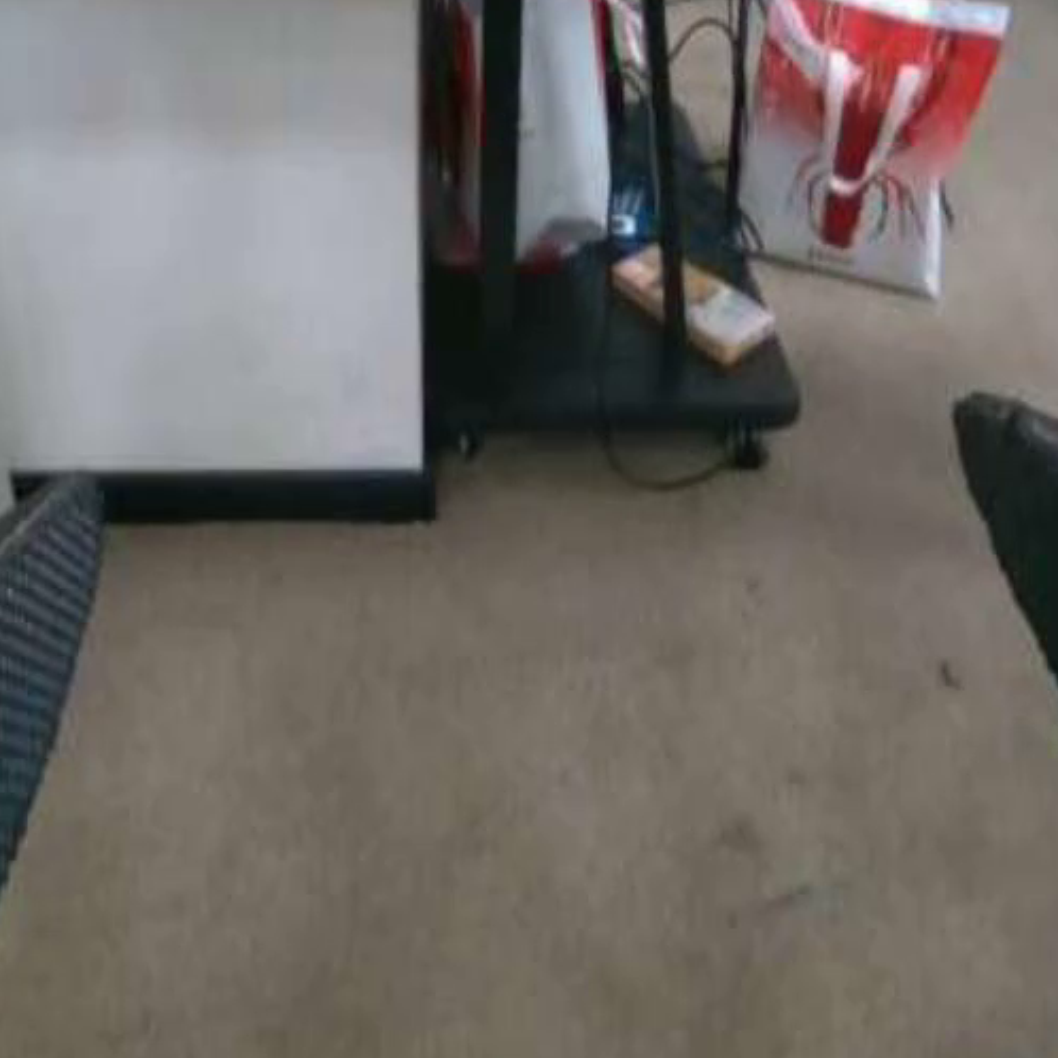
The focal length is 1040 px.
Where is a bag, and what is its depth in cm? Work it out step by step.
Pixel: (878, 62)
Edge pixels: (756, 94), (959, 146)
Span in the image = √((959 - 756)² + (146 - 94)²) = 210 px
Real span ≈ 25.2 cm
Depth = focal length · real span / span in the image = 1040 · 25.2 / 210 = 124.8 cm
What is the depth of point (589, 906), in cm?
77.9
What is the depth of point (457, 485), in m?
1.115
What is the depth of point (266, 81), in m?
0.881
